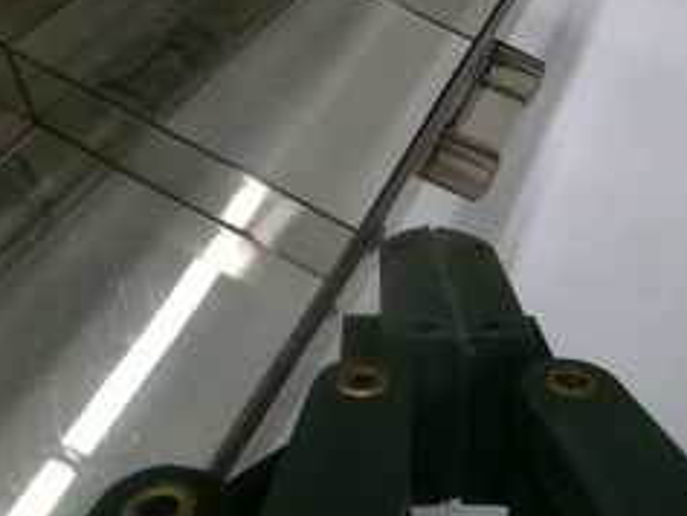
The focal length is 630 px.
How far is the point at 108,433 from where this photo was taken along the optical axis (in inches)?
4.86

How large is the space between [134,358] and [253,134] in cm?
6.5

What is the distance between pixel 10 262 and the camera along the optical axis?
0.139 m

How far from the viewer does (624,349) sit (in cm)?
14.2

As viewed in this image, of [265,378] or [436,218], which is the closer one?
[265,378]

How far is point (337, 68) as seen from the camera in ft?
0.588

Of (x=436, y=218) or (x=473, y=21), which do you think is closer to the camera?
(x=436, y=218)

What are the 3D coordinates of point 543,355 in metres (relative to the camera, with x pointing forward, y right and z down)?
(0.080, 0.026, 0.012)

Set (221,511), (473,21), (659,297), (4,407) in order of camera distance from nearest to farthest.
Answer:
(221,511) < (4,407) < (659,297) < (473,21)

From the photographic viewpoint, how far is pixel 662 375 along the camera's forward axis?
140mm

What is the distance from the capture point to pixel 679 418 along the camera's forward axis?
0.442ft

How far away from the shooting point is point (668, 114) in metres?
0.183

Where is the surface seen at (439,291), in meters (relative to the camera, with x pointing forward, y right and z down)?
(0.089, 0.014, 0.005)

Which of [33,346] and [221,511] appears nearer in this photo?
[221,511]

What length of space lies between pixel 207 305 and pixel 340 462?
8.4 centimetres

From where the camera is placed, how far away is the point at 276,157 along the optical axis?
161 mm

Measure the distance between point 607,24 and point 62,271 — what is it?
180 millimetres

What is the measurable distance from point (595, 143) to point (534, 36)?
0.045 metres

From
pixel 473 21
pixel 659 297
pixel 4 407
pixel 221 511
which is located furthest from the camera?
pixel 473 21

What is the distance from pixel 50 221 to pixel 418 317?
100 millimetres

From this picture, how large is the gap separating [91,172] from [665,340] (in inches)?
5.59

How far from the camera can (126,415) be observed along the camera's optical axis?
12.5cm

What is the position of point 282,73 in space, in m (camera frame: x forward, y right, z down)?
(0.176, -0.017, -0.052)
